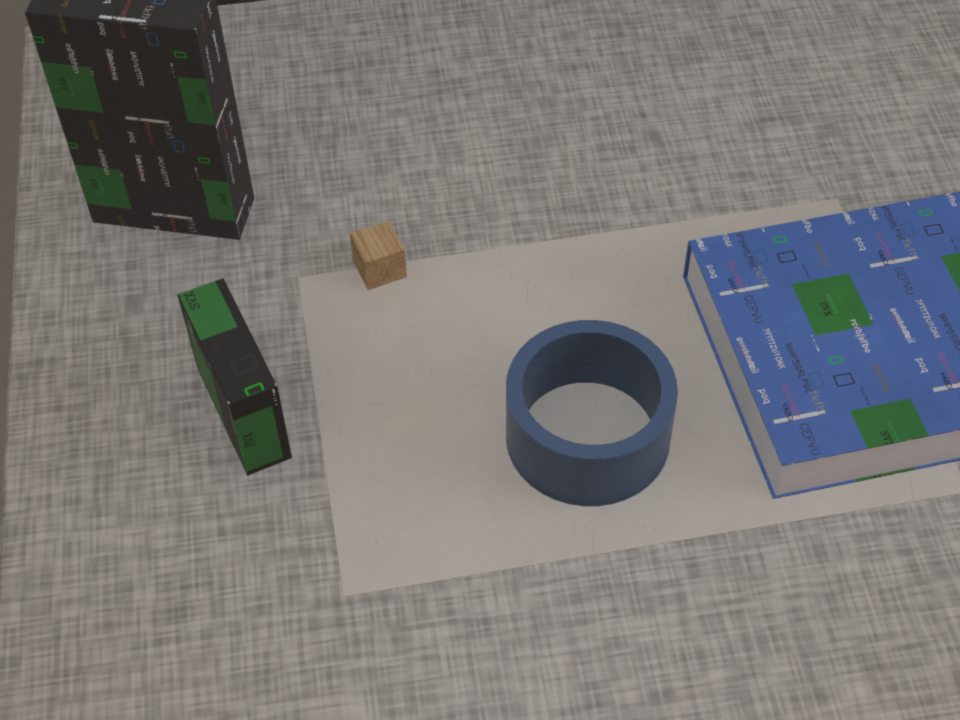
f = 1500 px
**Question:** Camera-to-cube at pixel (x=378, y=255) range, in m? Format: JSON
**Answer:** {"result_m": 0.906}

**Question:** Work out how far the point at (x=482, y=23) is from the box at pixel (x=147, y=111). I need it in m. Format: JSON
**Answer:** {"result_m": 0.297}

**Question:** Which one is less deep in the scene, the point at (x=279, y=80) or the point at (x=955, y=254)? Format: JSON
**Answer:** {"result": "point at (x=955, y=254)"}

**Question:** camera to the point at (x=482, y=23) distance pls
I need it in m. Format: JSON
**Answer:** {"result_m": 1.072}

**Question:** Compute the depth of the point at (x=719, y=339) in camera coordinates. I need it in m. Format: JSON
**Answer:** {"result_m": 0.881}

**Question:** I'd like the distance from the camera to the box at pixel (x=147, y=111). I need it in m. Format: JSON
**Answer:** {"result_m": 0.870}

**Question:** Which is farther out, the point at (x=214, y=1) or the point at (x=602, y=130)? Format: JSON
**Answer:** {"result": "point at (x=602, y=130)"}

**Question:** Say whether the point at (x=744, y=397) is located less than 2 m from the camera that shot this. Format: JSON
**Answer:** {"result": true}

